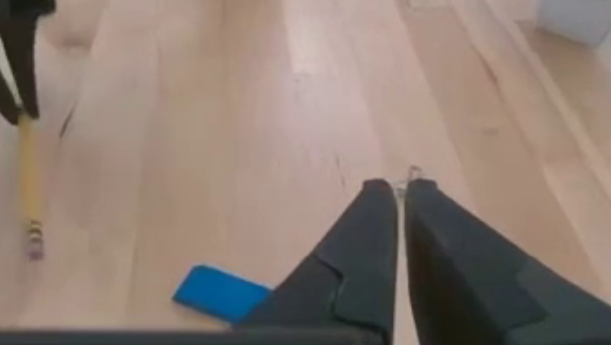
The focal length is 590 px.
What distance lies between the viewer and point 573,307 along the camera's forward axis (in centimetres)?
6.3

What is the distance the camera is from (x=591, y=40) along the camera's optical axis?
0.437 meters

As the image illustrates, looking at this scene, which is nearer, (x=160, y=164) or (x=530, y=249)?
(x=530, y=249)

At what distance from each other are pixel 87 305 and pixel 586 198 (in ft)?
0.901

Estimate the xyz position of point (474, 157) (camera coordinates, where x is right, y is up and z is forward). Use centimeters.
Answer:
(10.5, 1.0, 36.0)

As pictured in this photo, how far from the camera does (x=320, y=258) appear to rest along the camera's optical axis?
0.075 m

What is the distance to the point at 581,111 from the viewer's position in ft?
1.274

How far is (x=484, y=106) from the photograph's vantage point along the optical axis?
39.2 centimetres

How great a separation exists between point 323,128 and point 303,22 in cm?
12.2

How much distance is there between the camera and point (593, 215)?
32.8 cm

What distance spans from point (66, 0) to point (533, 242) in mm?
393

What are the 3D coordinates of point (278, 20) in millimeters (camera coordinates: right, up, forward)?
(-21, 121, 460)

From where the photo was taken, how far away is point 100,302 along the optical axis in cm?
29.2

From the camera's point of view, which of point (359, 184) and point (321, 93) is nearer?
point (359, 184)

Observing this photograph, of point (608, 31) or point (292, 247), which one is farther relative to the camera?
point (608, 31)

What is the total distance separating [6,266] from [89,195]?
5.4 centimetres

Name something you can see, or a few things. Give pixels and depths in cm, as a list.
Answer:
- pencil [29,180]: 34.2 cm

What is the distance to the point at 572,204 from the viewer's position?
33.3 centimetres
